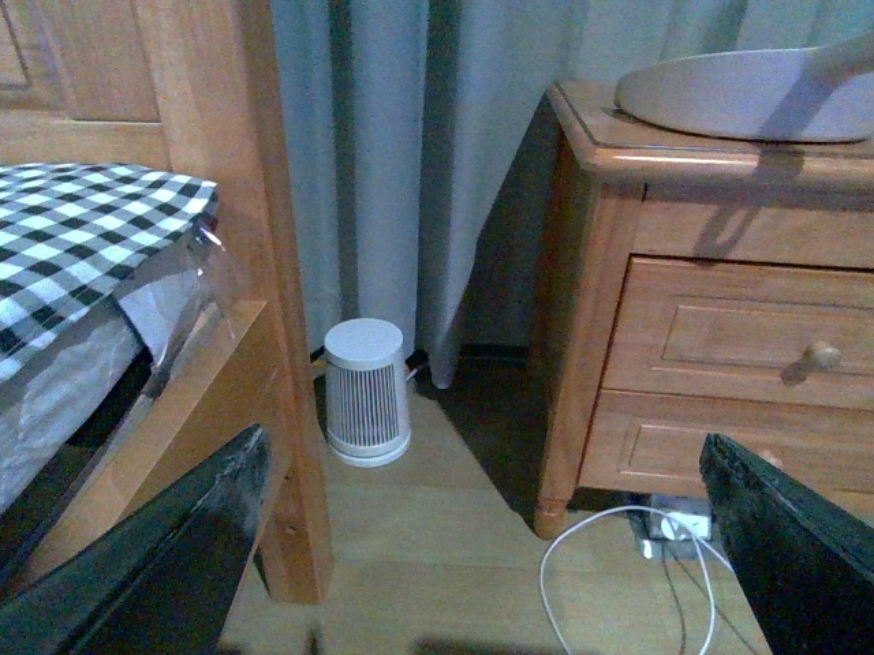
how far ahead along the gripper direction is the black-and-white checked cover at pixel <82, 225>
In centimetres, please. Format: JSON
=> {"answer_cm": 17.4}
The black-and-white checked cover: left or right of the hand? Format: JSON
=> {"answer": "left"}
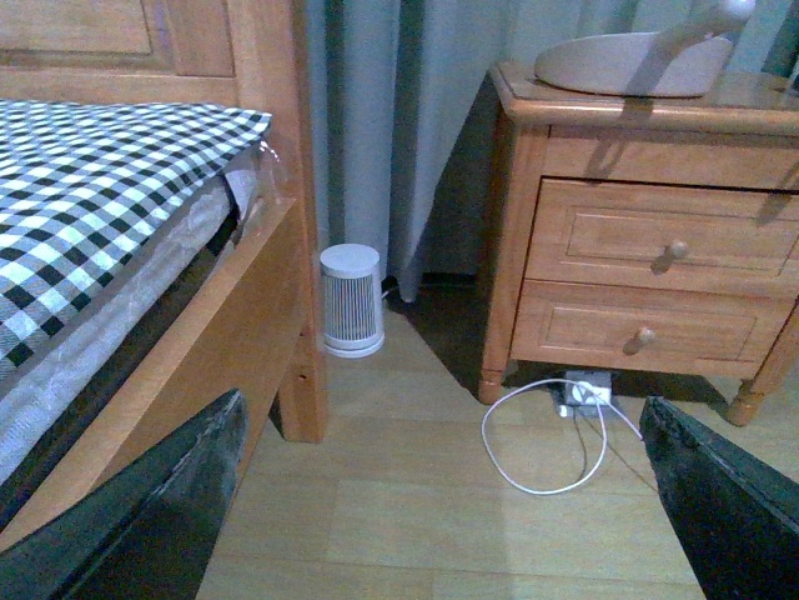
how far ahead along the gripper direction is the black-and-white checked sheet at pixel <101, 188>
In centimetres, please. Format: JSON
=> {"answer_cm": 19.7}
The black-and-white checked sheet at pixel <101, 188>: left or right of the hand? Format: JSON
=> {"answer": "left"}
